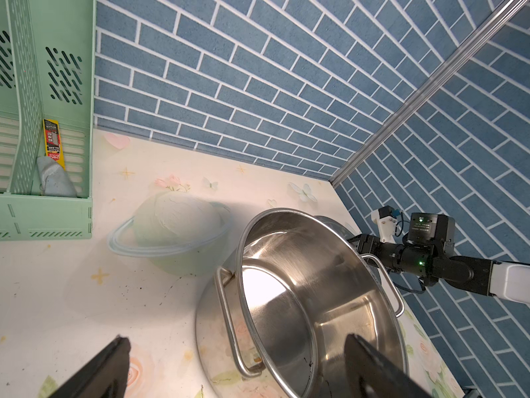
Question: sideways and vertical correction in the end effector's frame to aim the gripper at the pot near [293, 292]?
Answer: right 11.6 cm; down 25.1 cm

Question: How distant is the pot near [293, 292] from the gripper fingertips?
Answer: 38.9 cm

